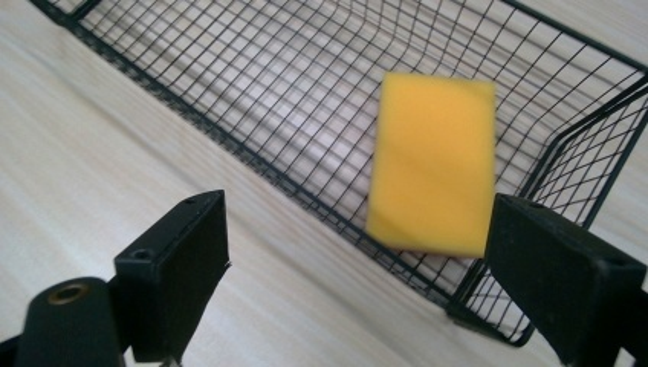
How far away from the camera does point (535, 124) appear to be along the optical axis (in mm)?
229

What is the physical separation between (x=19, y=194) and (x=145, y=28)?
0.156m

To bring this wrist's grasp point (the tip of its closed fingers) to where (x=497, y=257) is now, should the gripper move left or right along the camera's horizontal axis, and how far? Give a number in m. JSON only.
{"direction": "right", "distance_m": 0.037}

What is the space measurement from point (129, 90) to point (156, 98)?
24 mm

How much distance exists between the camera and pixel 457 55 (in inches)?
9.71

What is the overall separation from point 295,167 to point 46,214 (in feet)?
0.579

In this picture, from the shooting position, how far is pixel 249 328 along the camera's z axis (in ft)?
0.664

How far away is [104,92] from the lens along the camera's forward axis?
0.836 ft

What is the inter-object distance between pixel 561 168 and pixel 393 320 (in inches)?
5.86

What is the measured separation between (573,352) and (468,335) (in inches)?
5.82

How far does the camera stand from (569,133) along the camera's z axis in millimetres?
224

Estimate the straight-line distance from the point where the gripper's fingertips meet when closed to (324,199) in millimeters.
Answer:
110

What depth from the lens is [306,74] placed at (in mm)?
248

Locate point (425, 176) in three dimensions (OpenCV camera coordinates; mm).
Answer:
(58, -4, 188)

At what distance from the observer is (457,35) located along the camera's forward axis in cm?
25.0

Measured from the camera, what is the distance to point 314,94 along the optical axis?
24.3 cm

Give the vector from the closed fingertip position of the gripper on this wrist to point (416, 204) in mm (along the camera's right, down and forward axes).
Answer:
(43, 5, 71)

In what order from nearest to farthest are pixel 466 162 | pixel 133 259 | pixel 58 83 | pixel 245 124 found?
pixel 133 259 → pixel 466 162 → pixel 245 124 → pixel 58 83

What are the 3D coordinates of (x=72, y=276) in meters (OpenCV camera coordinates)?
(-0.165, 0.061, 0.216)

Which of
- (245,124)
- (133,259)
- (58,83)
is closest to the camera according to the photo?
(133,259)

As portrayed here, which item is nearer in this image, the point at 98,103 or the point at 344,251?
the point at 344,251

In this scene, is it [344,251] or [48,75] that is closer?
[344,251]

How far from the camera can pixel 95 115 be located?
24.9 cm

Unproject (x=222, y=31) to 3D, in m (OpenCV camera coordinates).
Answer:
(-0.081, -0.121, 0.264)

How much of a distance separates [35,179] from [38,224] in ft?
0.112

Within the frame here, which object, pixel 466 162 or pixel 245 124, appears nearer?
pixel 466 162

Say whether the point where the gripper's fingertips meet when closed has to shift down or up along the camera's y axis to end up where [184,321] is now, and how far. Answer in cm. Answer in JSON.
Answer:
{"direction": "down", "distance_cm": 2.3}
